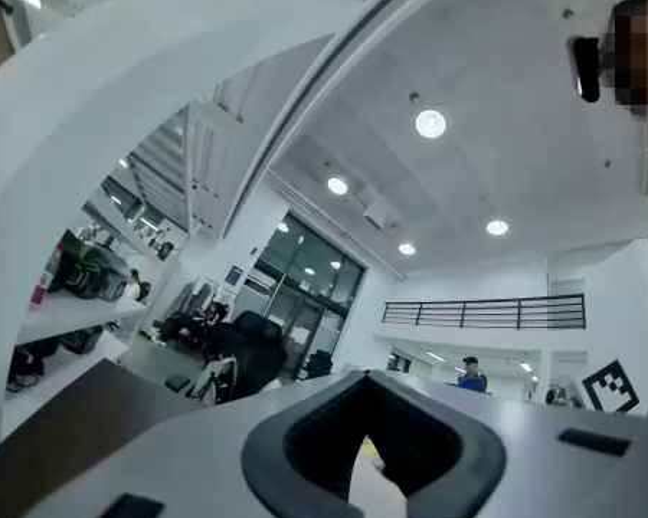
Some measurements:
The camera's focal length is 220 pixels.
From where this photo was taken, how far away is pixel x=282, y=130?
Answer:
193.2 centimetres
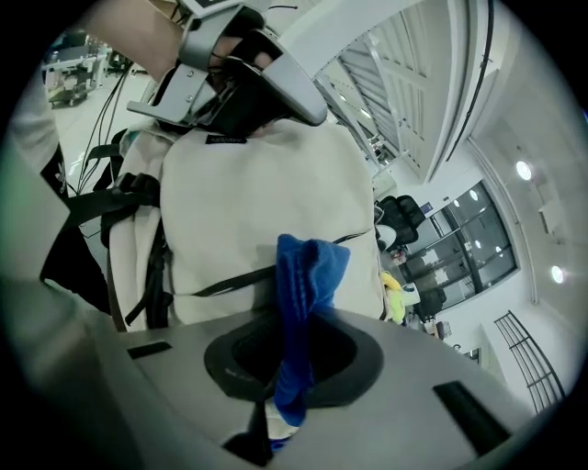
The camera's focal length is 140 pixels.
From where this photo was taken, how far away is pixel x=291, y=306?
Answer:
8.3 centimetres
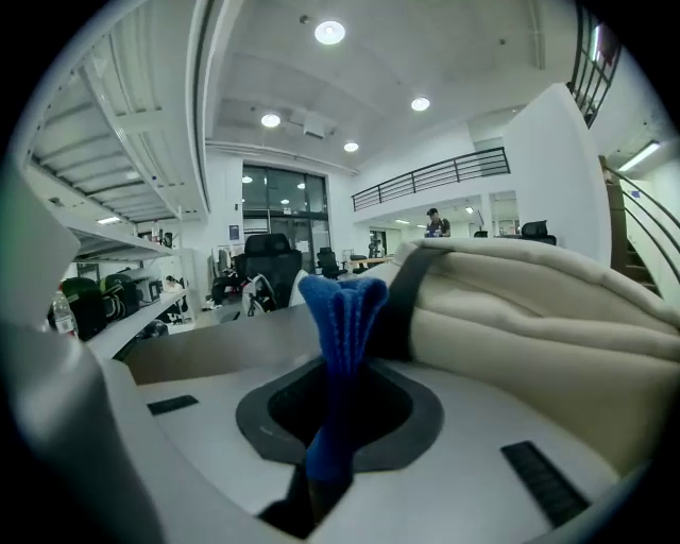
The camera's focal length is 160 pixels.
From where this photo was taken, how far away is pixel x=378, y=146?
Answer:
520.5 centimetres
